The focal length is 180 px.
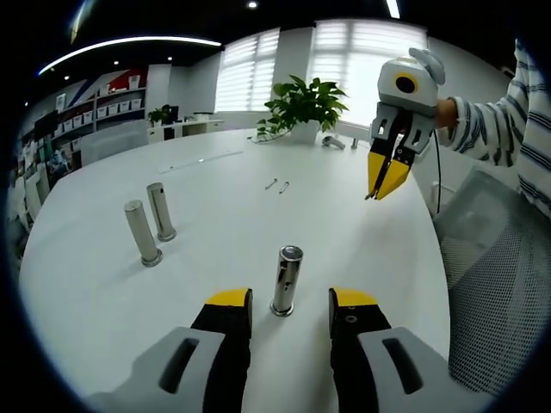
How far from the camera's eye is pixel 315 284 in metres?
0.154

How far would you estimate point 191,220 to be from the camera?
21.6 centimetres

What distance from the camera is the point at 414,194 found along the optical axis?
1.403 feet

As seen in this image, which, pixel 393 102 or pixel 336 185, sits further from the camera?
pixel 336 185

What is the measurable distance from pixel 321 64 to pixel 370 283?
287.8cm

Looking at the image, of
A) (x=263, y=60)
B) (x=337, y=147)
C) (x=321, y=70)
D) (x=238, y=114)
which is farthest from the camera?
(x=238, y=114)

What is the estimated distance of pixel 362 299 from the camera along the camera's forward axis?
93 mm

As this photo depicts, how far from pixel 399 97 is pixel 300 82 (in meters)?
0.768

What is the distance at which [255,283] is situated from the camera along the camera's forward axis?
149 millimetres

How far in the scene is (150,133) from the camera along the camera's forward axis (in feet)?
6.391

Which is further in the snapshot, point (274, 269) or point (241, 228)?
point (241, 228)

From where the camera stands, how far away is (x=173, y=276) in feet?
0.447

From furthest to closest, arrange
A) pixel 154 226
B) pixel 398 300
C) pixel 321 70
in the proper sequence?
pixel 321 70
pixel 154 226
pixel 398 300

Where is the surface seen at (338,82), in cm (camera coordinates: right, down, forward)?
(71.5, -176.4, 198.1)

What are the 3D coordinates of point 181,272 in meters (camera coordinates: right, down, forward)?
(-0.099, 0.058, 0.143)

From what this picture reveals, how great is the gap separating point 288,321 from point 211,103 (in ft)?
15.338

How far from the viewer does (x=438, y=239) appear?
0.850ft

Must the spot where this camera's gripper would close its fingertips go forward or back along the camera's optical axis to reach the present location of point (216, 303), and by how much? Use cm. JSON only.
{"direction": "back", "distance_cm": 3.3}

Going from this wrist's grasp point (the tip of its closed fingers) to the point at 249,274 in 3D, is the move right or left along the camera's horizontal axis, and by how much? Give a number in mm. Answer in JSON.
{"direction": "left", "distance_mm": 38}

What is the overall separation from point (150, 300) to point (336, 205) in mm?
289

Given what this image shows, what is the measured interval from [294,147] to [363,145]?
81.4 centimetres

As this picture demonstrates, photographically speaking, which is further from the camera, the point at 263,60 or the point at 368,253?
the point at 263,60

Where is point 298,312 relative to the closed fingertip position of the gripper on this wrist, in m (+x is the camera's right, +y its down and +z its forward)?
(0.006, 0.022, 0.012)

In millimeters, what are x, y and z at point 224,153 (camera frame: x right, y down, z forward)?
(-200, -182, 540)

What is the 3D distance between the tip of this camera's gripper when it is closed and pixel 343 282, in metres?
0.066

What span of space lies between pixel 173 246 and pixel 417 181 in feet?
8.050

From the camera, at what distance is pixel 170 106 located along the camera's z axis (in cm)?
260.1
